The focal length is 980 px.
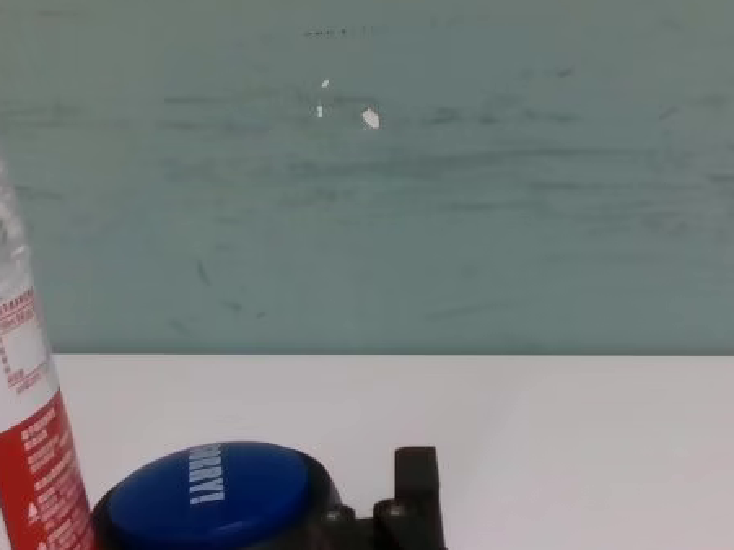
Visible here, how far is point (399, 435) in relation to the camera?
0.428 meters

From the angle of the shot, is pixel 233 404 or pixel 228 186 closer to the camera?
pixel 233 404

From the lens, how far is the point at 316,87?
19.45 inches

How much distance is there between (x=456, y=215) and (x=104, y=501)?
9.41 inches

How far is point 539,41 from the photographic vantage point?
45.7 cm

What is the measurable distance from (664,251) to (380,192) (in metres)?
0.142

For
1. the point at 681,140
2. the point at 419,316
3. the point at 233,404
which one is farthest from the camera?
the point at 419,316

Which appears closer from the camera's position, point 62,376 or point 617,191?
point 617,191

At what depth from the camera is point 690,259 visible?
0.465m

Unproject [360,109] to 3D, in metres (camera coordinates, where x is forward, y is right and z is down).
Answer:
(0.491, -0.003, -0.081)

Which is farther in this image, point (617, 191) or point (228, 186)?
point (228, 186)

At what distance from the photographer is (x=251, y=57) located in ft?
1.639

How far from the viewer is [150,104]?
52.3cm

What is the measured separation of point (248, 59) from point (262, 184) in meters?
0.063

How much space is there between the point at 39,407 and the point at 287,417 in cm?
22.0

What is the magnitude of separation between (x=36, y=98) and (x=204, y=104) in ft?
0.320

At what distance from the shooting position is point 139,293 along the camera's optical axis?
0.560m

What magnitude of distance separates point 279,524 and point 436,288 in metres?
0.230

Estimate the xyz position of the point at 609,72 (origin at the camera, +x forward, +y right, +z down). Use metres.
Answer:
(0.452, 0.110, -0.092)

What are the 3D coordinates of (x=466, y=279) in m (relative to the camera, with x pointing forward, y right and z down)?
(0.501, 0.051, 0.002)

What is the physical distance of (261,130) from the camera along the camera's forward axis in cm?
50.9

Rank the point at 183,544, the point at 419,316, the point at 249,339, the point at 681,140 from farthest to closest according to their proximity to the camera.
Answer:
the point at 249,339 > the point at 419,316 > the point at 681,140 > the point at 183,544

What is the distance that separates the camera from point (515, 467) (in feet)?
1.274
